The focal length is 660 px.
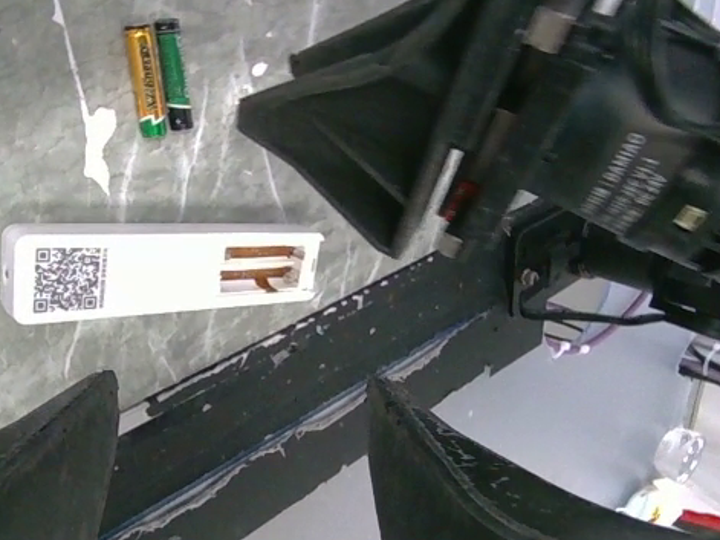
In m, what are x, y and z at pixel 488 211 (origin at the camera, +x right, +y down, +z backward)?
(0.037, -0.017, -0.200)

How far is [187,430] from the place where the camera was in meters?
0.33

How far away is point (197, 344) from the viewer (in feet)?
1.04

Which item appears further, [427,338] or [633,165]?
[427,338]

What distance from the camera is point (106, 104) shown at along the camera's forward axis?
0.25 meters

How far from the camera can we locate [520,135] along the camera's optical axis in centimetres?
17.9

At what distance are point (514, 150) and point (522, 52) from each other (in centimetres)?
2.6

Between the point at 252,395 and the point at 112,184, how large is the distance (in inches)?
5.63

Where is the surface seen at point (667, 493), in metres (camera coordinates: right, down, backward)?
(0.373, 0.275, -0.847)

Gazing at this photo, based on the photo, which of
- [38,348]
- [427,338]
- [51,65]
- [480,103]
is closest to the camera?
[480,103]

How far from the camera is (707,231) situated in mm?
184

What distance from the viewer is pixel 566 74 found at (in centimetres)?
16.4

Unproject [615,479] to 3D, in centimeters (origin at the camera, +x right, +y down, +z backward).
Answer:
(28.7, 23.9, -77.9)

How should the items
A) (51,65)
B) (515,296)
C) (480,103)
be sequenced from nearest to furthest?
1. (480,103)
2. (51,65)
3. (515,296)

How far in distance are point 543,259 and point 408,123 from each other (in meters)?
0.32

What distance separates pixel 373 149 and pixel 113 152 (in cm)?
11.3

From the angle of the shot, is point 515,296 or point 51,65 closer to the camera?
point 51,65

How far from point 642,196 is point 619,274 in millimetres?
345

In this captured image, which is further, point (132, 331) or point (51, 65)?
point (132, 331)

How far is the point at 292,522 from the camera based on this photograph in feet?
1.31

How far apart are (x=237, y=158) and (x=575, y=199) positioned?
162mm

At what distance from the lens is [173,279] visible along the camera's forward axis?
273mm

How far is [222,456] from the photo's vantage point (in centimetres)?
34.8
